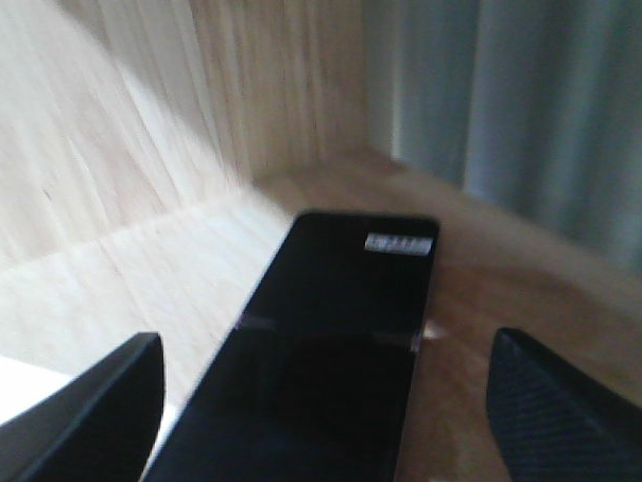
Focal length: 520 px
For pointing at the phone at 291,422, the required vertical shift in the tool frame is down.
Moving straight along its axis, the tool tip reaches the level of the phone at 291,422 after 4.9 centimetres.
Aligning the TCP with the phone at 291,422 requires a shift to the left.
